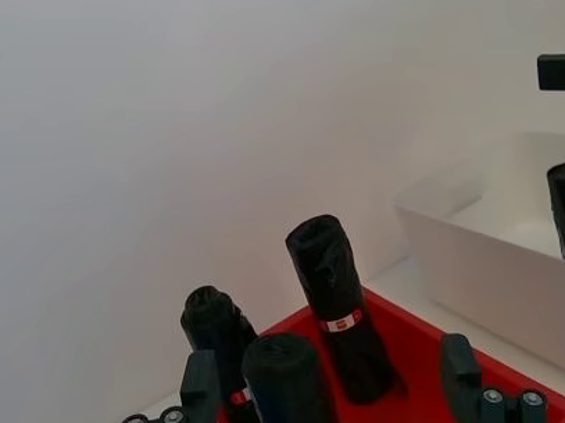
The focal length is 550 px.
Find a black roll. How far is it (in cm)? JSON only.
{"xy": [318, 244], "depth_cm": 39.1}
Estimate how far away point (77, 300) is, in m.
0.473
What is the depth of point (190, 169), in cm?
50.6
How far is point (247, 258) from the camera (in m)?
0.548
